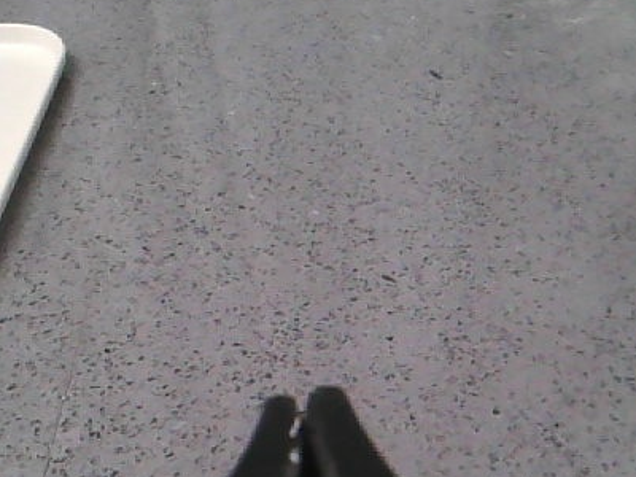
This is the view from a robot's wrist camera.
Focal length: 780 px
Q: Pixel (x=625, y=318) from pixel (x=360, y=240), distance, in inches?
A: Around 4.4 in.
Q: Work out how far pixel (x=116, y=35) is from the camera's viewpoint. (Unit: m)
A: Around 0.478 m.
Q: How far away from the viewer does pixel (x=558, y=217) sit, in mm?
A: Around 362 mm.
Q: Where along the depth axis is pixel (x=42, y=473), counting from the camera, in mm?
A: Around 256 mm.
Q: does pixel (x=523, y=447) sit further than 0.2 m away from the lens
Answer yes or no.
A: Yes.
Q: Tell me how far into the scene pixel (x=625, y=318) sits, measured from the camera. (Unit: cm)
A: Around 31.5 cm.
